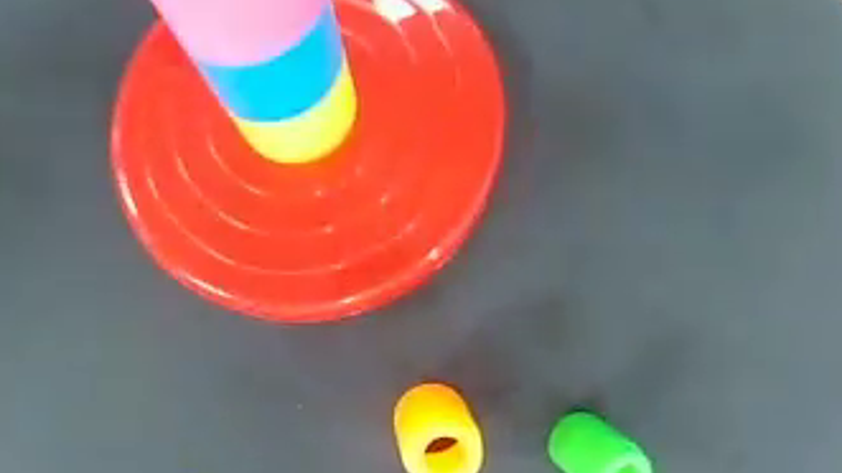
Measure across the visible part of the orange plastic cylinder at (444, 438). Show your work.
Actual size: about 2.8 cm
Edge pixels: (398, 438), (482, 438)
Apparent size = 482 - 398 = 84 px
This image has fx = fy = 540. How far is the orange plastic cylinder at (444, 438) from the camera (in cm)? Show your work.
Distance = focal length * actual size / apparent size = 540 * 2.8 / 84 = 18.0 cm
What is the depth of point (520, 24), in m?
0.230
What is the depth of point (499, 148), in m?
0.209
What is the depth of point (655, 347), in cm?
23.7
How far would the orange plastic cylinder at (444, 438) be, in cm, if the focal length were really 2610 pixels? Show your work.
Distance = focal length * actual size / apparent size = 2610 * 2.8 / 84 = 87.0 cm
